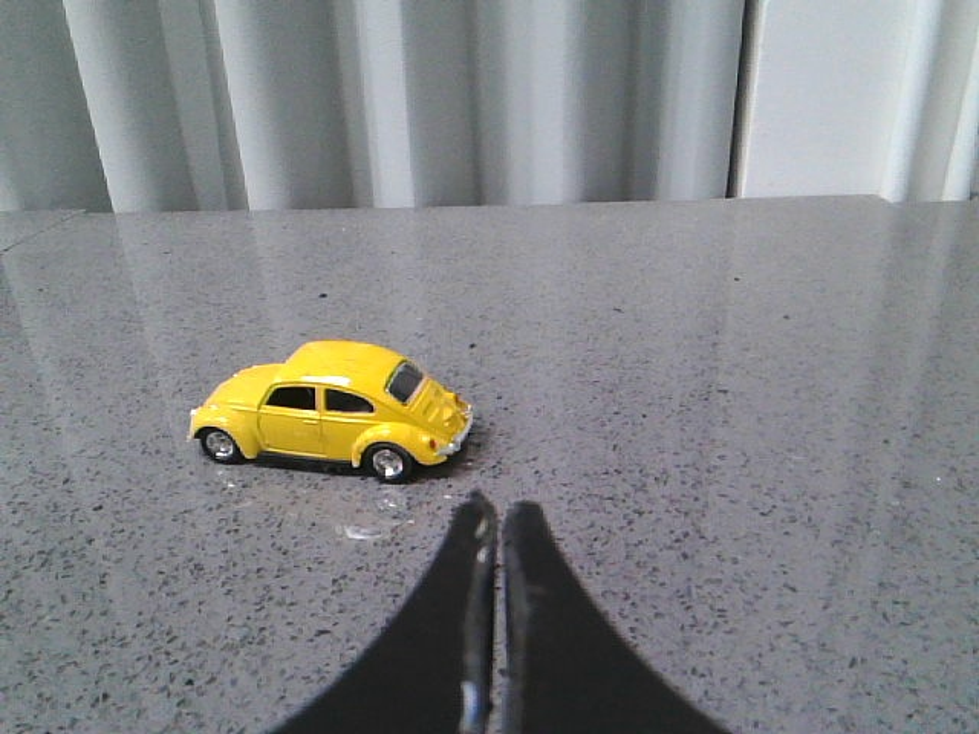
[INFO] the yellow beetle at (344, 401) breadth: 4.7 centimeters.
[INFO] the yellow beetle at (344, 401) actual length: 10.5 centimeters.
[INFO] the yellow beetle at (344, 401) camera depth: 27.8 centimeters.
